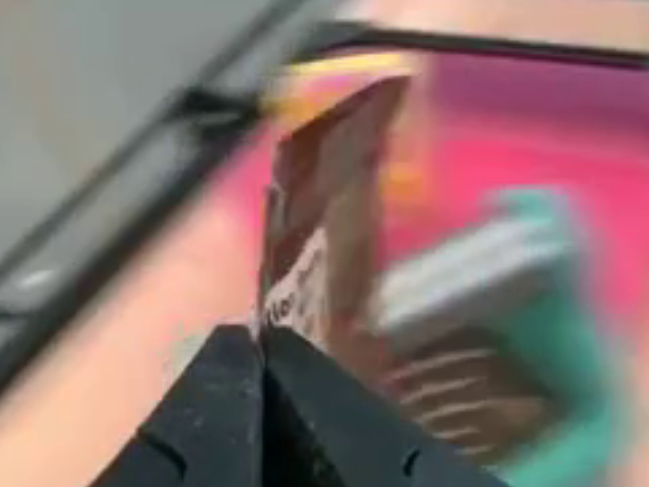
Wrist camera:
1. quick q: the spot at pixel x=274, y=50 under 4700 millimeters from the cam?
yep
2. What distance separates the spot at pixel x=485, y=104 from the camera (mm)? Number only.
665
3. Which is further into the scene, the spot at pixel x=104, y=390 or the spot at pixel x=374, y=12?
spot at pixel x=374, y=12
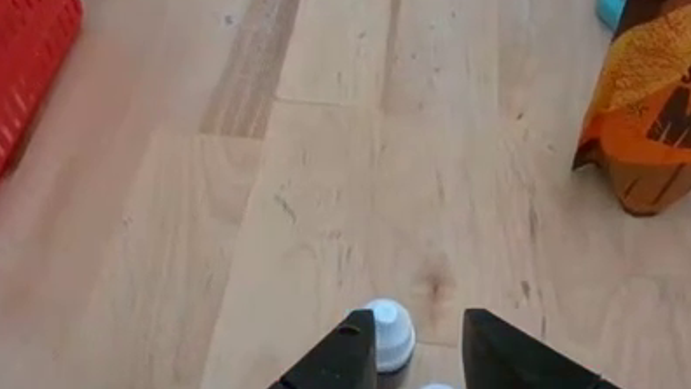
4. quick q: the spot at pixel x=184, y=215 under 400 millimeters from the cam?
yep
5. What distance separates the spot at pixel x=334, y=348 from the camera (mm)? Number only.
85
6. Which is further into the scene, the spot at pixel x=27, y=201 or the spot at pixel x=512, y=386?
spot at pixel x=27, y=201
